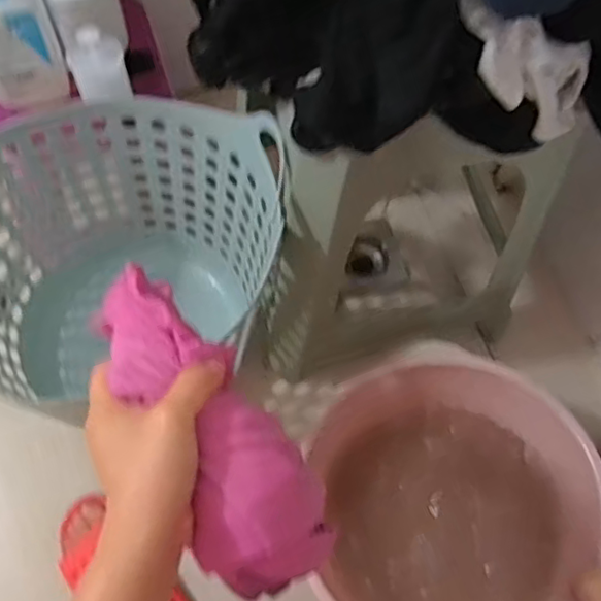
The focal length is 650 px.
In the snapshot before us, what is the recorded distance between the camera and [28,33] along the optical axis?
72.4 cm

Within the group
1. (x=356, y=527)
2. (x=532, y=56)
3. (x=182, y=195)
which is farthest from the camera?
(x=182, y=195)

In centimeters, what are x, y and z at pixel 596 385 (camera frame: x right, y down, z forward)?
(46.5, 13.3, 102.1)

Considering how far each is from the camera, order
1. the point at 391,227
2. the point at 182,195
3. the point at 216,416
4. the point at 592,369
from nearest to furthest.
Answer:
1. the point at 216,416
2. the point at 182,195
3. the point at 592,369
4. the point at 391,227

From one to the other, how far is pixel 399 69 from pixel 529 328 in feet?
2.480

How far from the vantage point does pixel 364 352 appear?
3.006 feet

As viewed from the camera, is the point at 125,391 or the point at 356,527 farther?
the point at 356,527

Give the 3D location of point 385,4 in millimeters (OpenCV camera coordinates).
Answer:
(58, -203, 448)

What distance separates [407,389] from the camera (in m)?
0.879

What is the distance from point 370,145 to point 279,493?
0.252 meters

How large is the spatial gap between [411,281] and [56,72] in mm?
605

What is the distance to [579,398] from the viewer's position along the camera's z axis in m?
1.053

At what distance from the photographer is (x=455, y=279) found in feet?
3.402

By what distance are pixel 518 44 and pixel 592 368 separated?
696mm

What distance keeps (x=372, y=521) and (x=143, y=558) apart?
1.782ft

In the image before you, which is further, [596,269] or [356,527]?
[596,269]

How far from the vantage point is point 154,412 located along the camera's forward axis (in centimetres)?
37.2

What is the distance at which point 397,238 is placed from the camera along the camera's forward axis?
108.7cm

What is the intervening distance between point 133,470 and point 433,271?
782 millimetres

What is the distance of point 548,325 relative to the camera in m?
1.073

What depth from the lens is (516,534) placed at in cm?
82.6

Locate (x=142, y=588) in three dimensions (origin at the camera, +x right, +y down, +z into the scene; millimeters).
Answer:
(-83, 151, 334)

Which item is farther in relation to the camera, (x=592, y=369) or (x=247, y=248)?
(x=592, y=369)
